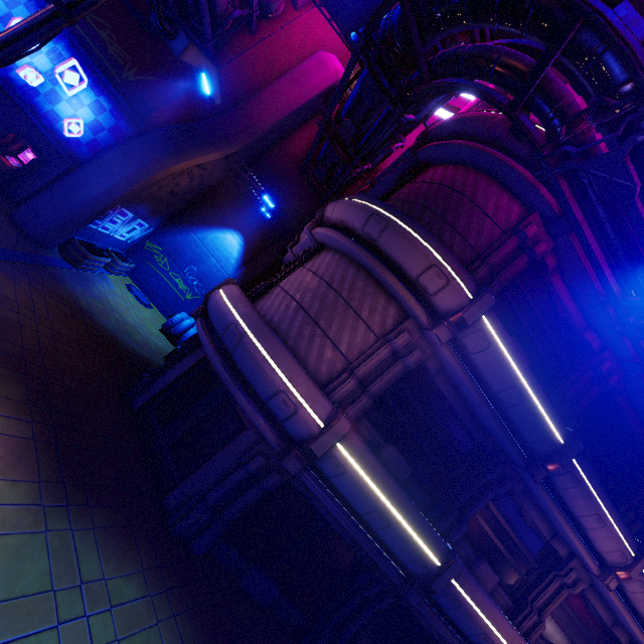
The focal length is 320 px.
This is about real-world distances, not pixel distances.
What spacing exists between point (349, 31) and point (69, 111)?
37.3 ft

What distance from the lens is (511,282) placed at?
940 cm

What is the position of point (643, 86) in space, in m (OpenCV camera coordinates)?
(5.40, -3.96, 5.41)

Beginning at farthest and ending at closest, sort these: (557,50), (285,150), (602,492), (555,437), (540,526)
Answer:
(285,150)
(540,526)
(602,492)
(555,437)
(557,50)

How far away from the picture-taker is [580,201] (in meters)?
8.48

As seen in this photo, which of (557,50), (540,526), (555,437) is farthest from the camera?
(540,526)

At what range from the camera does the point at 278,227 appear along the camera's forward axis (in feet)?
67.3

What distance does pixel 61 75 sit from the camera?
1186 centimetres

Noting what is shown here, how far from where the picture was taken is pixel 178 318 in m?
17.2

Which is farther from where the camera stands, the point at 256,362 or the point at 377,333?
the point at 377,333

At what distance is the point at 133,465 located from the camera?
7.89 metres

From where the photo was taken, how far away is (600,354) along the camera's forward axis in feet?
32.9

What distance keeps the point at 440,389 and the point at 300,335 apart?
430cm

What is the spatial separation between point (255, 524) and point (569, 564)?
10281 mm

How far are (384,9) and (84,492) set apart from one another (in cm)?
1312

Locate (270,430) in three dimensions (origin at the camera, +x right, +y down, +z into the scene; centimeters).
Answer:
(-119, 249, 742)

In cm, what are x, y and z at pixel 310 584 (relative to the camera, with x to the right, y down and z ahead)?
(-32, 728, 895)

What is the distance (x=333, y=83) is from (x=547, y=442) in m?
18.4

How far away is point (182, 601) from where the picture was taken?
6363 millimetres

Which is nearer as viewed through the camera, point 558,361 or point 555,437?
point 555,437

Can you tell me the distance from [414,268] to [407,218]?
1.38 m

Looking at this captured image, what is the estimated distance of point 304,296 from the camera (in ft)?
29.7

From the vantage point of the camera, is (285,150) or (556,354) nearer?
(556,354)
